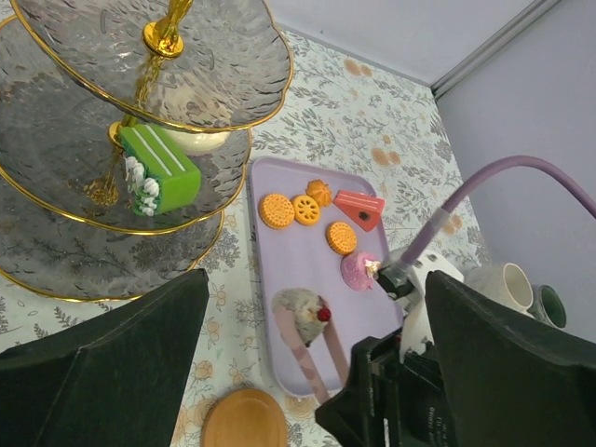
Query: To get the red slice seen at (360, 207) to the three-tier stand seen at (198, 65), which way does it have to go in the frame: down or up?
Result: up
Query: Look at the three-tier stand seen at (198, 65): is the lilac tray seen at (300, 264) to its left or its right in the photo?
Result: right
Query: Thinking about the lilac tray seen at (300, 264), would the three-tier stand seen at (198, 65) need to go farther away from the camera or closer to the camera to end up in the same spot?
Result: farther
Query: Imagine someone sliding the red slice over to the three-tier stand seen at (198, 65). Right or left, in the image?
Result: left
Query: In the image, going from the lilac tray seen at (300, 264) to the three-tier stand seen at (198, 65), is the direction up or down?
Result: up
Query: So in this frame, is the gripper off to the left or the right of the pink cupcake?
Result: left
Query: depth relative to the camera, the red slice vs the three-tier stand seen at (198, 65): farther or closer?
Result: farther
